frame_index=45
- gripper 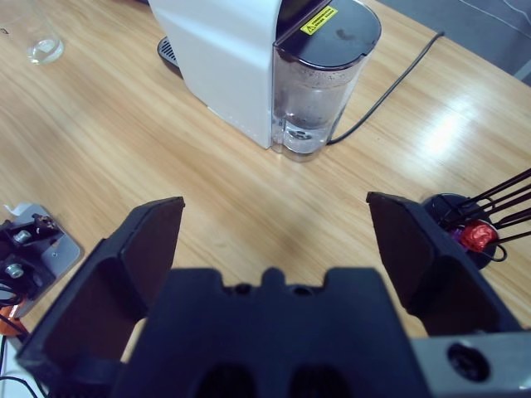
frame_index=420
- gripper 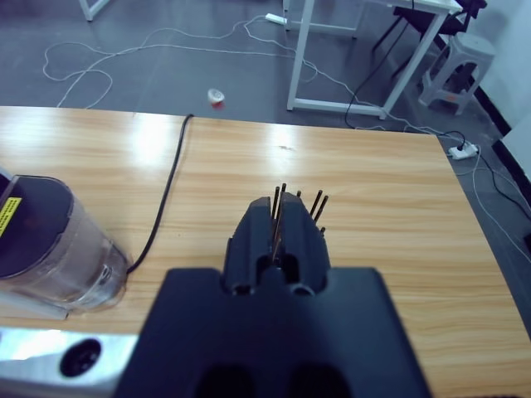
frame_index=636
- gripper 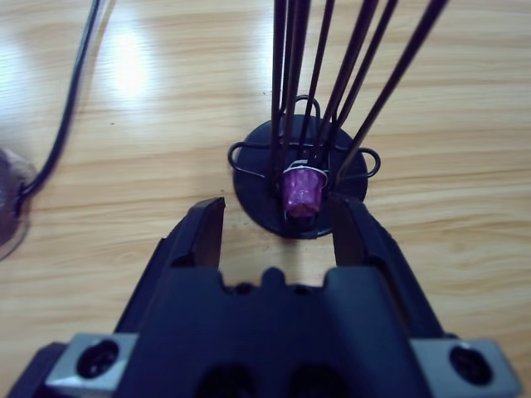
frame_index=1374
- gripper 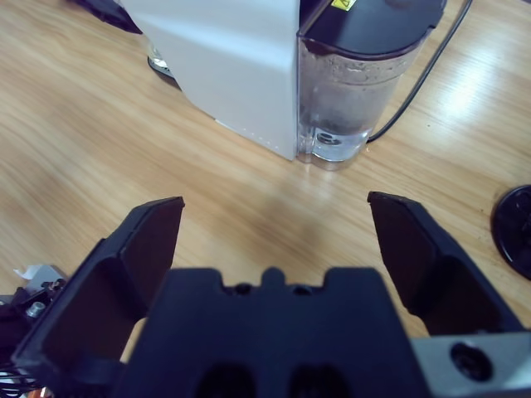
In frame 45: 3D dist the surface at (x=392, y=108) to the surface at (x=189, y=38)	12.8 in
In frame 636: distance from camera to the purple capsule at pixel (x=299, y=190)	6.3 in
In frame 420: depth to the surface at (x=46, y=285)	8.9 in
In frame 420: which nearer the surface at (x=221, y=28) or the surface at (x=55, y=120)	the surface at (x=55, y=120)
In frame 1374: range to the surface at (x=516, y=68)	12.7 in
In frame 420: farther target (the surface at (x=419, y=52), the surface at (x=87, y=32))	the surface at (x=87, y=32)
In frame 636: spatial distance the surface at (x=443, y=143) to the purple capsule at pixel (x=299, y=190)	6.3 in
